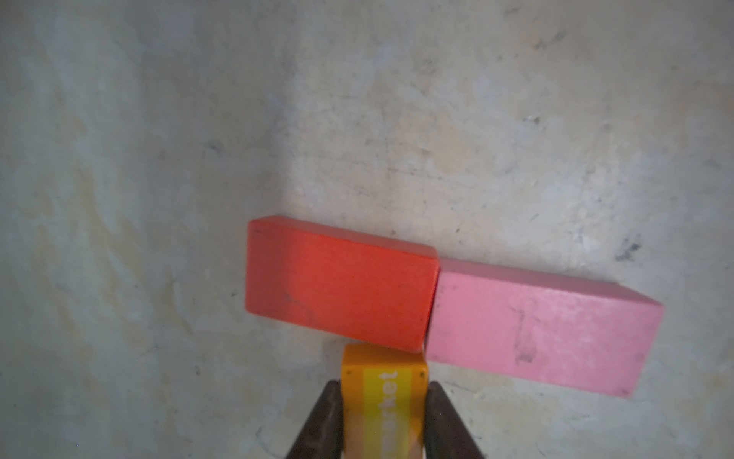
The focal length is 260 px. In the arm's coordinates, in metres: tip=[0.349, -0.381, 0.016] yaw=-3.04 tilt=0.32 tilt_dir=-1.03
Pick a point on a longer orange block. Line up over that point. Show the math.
Longer orange block: pixel (345, 282)
Spot straight below the gripper: (374, 385)
Gap right in the picture ≈ -0.006 m
Gap up in the picture ≈ 0.042 m
Picture right, in the arm's axes = (cos(yaw), sin(yaw)) = (cos(-3.04), sin(-3.04)) = (-0.995, -0.101)
Picture up, in the arm's axes = (-sin(yaw), cos(yaw)) = (0.101, -0.995)
Move = gap right * picture right + gap up * picture up = -0.006 * (-0.995, -0.101) + 0.042 * (0.101, -0.995) = (0.010, -0.041) m
Target = tip + move = (0.349, -0.381) + (0.010, -0.041) = (0.359, -0.422) m
Distance to move = sqrt(0.010^2 + (-0.041)^2) = 0.042 m
Already lined up (within 0.02 m)? 0.042 >= 0.02, so no
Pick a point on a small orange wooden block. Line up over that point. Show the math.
Small orange wooden block: pixel (383, 375)
Spot straight below the gripper: (374, 385)
Gap right in the picture ≈ 0.006 m
Gap up in the picture ≈ 0.016 m
Picture right, in the arm's axes = (cos(yaw), sin(yaw)) = (cos(-3.04), sin(-3.04)) = (-0.995, -0.101)
Picture up, in the arm's axes = (-sin(yaw), cos(yaw)) = (0.101, -0.995)
Move = gap right * picture right + gap up * picture up = 0.006 * (-0.995, -0.101) + 0.016 * (0.101, -0.995) = (-0.004, -0.017) m
Target = tip + move = (0.349, -0.381) + (-0.004, -0.017) = (0.345, -0.398) m
Distance to move = sqrt((-0.004)^2 + (-0.017)^2) = 0.017 m
Already lined up (within 0.02 m)? 0.017 < 0.02, so yes
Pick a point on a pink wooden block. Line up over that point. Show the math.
Pink wooden block: pixel (562, 330)
Spot straight below the gripper: (374, 385)
Gap right in the picture ≈ 0.053 m
Gap up in the picture ≈ 0.031 m
Picture right, in the arm's axes = (cos(yaw), sin(yaw)) = (cos(-3.04), sin(-3.04)) = (-0.995, -0.101)
Picture up, in the arm's axes = (-sin(yaw), cos(yaw)) = (0.101, -0.995)
Move = gap right * picture right + gap up * picture up = 0.053 * (-0.995, -0.101) + 0.031 * (0.101, -0.995) = (-0.050, -0.036) m
Target = tip + move = (0.349, -0.381) + (-0.050, -0.036) = (0.299, -0.417) m
Distance to move = sqrt((-0.050)^2 + (-0.036)^2) = 0.062 m
Already lined up (within 0.02 m)? 0.062 >= 0.02, so no
